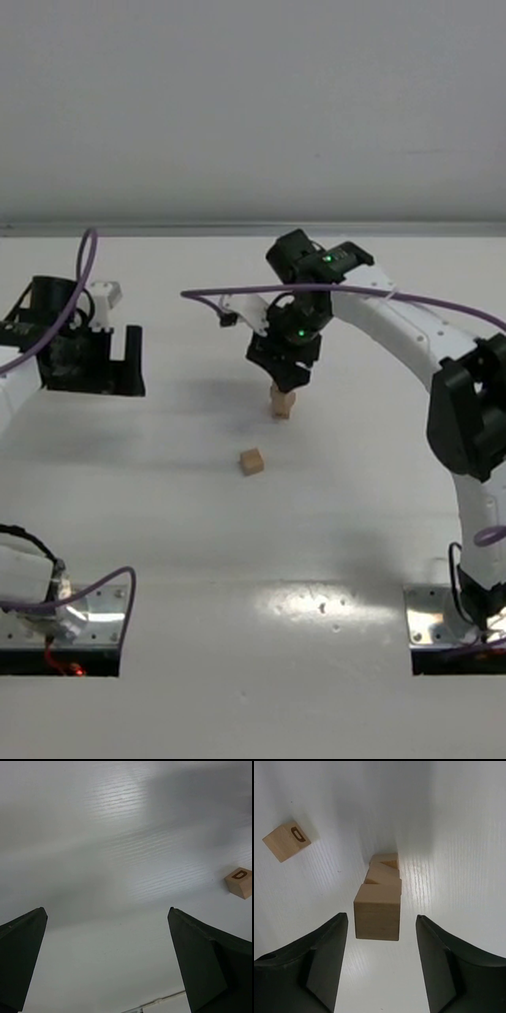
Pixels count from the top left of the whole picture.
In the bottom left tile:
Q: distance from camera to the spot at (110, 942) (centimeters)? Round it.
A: About 30 centimeters.
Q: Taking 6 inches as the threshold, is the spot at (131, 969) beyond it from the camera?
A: Yes.
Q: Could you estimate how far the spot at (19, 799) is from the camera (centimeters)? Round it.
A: Looks like 21 centimeters.
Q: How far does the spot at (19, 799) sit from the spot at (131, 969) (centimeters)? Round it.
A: 28 centimeters
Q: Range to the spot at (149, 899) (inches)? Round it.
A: Roughly 11 inches from the viewpoint.
